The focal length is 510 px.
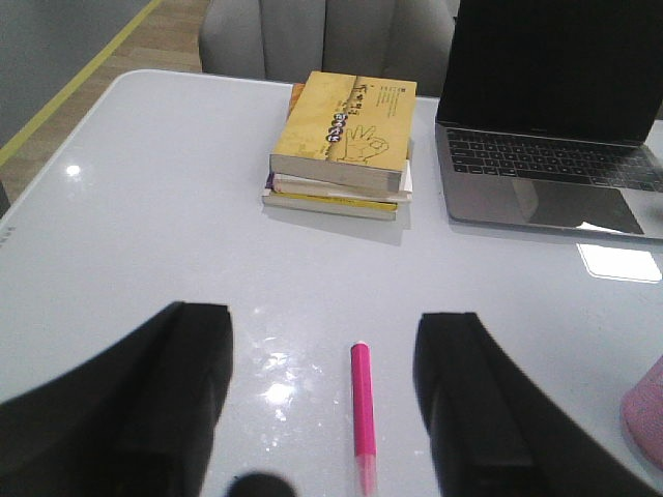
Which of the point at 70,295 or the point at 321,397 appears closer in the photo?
the point at 321,397

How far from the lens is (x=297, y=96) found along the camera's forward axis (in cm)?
69.7

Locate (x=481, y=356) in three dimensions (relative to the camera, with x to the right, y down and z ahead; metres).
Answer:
(0.028, 0.024, 0.095)

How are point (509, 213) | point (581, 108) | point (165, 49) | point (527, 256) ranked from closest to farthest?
point (527, 256)
point (509, 213)
point (581, 108)
point (165, 49)

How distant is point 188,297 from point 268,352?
98mm

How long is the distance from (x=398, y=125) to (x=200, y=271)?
283 mm

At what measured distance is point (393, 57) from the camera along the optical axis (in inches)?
40.11

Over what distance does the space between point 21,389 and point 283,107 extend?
0.495 meters

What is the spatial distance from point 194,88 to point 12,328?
1.481ft

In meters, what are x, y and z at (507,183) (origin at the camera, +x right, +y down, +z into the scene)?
(0.218, -0.052, 0.636)

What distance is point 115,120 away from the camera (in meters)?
0.688

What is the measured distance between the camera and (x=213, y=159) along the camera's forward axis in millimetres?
641

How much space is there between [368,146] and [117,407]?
510 mm

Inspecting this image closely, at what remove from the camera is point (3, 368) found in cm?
40.9

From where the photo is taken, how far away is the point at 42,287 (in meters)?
0.472

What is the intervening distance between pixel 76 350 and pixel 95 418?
0.405 meters

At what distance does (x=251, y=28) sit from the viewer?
3.186ft

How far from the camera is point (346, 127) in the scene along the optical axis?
1.960 ft

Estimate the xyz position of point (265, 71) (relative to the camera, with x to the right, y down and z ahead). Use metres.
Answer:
(-0.136, -0.313, 1.039)

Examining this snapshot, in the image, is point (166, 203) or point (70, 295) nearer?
point (70, 295)

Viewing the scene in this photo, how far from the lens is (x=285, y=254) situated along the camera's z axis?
1.733 ft

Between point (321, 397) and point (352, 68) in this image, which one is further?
point (352, 68)

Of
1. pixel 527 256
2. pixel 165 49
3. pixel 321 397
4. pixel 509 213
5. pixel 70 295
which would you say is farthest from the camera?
pixel 165 49
